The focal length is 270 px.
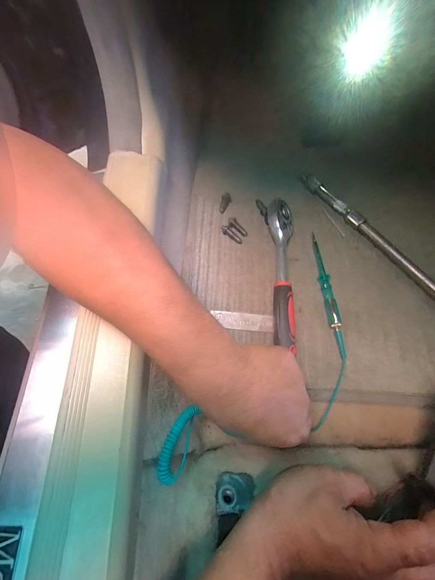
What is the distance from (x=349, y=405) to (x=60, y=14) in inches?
19.07

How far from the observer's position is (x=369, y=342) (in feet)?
1.125

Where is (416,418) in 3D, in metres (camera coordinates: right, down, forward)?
(0.227, 0.147, 0.303)

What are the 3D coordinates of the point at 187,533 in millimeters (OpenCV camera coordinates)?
(-28, 231, 253)

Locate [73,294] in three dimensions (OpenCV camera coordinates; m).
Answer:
(-0.108, 0.003, 0.199)

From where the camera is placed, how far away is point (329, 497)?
0.663 ft

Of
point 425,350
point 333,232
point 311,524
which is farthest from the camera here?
point 333,232

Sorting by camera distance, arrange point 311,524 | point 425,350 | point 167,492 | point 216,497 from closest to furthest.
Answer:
point 311,524, point 167,492, point 216,497, point 425,350

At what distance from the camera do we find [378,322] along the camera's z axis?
0.353 meters

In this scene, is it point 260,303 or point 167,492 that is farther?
point 260,303

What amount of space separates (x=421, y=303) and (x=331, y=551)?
0.309 metres

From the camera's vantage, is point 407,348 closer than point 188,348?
No

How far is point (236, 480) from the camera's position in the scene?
0.280 metres

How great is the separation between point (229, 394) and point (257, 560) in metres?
0.112

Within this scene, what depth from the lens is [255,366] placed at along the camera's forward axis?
0.226 metres

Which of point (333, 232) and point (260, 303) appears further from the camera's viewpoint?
point (333, 232)

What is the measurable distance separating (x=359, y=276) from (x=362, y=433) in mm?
204

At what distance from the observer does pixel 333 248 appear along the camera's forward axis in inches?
15.97

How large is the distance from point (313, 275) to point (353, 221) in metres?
0.123

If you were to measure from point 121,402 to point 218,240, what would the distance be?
27.3 centimetres

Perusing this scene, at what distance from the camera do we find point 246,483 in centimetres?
27.7

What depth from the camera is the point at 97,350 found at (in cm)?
22.5

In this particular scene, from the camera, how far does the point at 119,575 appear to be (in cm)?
17.9
